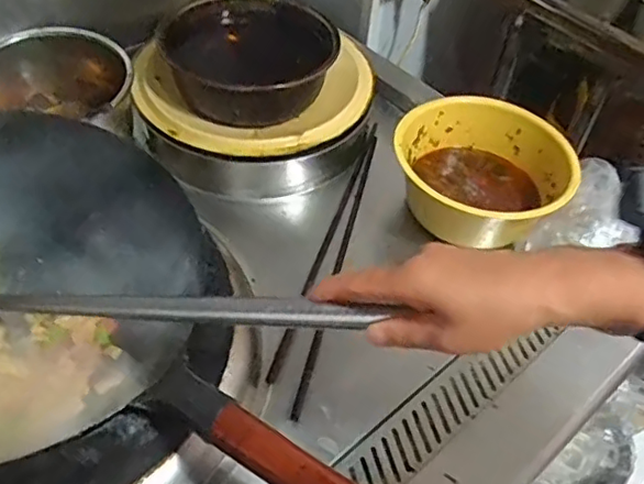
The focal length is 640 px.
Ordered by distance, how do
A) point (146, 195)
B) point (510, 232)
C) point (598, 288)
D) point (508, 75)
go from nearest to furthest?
point (598, 288) → point (146, 195) → point (510, 232) → point (508, 75)

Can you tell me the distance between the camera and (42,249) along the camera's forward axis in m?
0.634

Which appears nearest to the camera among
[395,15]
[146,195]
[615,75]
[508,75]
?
[146,195]

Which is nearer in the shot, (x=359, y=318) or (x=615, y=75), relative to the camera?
(x=359, y=318)

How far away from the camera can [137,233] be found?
0.579 meters

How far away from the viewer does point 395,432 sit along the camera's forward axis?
23.64 inches

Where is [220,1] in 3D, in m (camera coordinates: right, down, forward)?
(-0.131, -0.309, 0.818)

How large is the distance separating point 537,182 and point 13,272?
607 millimetres

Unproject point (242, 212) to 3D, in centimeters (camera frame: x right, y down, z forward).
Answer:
(-10.5, -3.8, 83.5)

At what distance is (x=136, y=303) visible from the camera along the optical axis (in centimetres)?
42.2

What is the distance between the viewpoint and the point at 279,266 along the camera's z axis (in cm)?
86.6

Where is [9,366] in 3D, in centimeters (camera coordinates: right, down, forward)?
(-24.7, 9.9, 50.2)

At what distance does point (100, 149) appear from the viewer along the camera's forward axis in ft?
1.944

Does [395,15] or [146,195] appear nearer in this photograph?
[146,195]

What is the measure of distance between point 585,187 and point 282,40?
0.419m

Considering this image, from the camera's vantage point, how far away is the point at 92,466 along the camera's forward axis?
1.622 feet

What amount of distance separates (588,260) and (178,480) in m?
0.378

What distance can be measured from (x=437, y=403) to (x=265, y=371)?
0.171m

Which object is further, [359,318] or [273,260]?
[273,260]

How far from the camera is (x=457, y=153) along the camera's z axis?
0.807 meters

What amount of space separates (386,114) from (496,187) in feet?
0.696

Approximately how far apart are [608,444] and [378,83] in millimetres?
724

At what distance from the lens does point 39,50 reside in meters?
0.801
